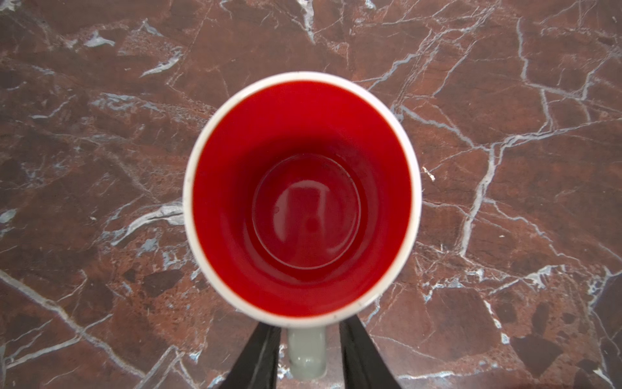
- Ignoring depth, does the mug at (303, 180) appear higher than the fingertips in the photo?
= yes
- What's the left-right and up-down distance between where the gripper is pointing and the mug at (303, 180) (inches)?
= 0.1 left, 1.4 up
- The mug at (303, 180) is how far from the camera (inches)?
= 5.1
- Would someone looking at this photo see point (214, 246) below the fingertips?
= no
